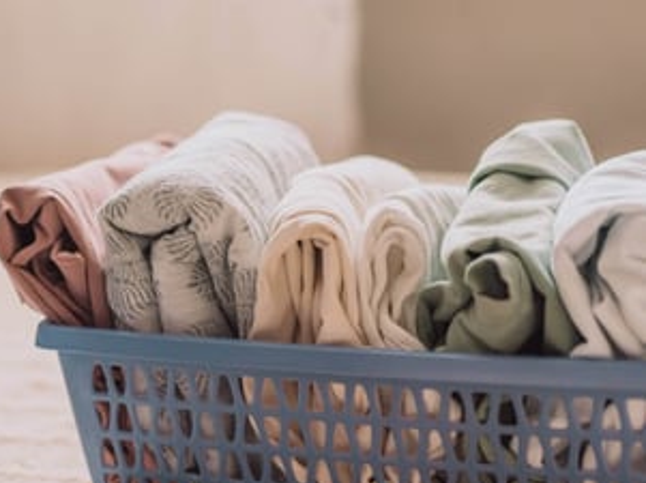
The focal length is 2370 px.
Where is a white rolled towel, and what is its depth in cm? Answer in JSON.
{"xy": [200, 226], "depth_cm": 140.2}
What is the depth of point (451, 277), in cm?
135.5
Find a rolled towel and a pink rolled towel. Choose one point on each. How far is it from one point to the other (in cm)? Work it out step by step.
Rolled towel: pixel (507, 247), depth ≈ 134.3 cm
Pink rolled towel: pixel (67, 235), depth ≈ 145.4 cm
Offset in the image plane ≈ 25.0 cm
Depth offset = 145.4 − 134.3 = 11.1 cm
Total distance = √(offset in the image plane² + depth offset²) = √(25.0² + 11.1²) = 27.4 cm
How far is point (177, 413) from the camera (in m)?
1.422
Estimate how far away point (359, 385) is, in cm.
136.9
